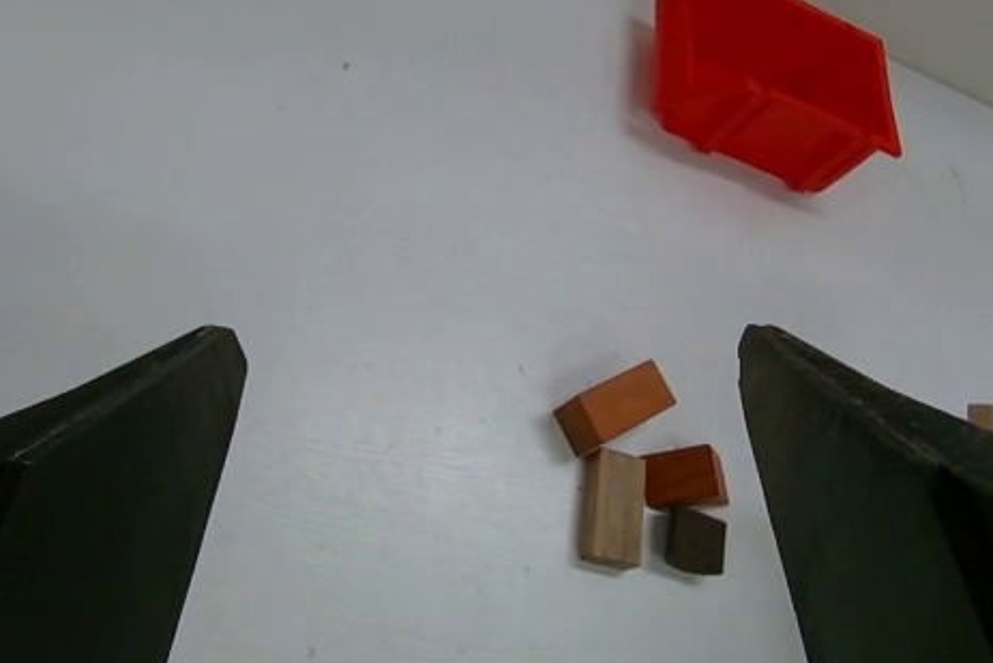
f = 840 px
(1) If a spotlight crossed the photo starting at the left edge, would it light the small dark brown block @ (695, 548) after or before lighting the centre?
Solution: after
(2) Turning the camera which way, right or left, would succeed in moving the small dark brown block @ (695, 548) toward the centre of the frame?
Solution: right
